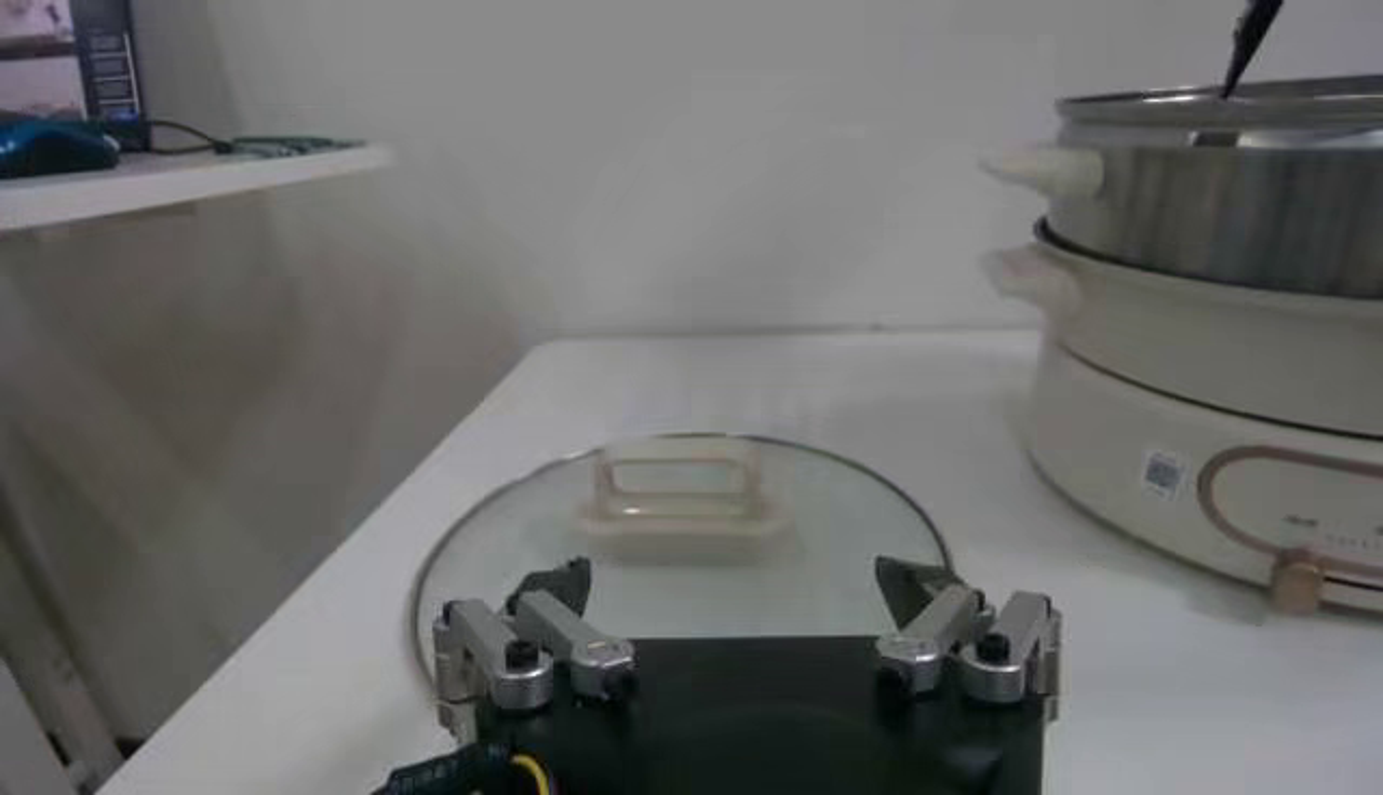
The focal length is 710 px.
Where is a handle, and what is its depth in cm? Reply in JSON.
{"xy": [1053, 169], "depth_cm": 36.1}
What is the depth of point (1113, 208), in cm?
34.4
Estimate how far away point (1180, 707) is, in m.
0.28
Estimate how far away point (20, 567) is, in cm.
100.4
